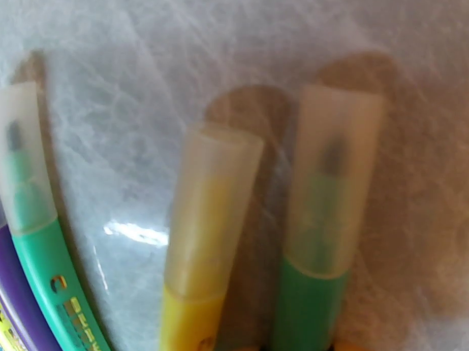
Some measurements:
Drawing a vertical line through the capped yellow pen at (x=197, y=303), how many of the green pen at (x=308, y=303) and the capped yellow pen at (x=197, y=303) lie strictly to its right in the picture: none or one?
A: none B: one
B

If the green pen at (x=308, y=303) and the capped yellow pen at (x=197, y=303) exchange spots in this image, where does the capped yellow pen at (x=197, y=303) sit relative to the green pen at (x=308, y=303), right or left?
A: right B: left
A

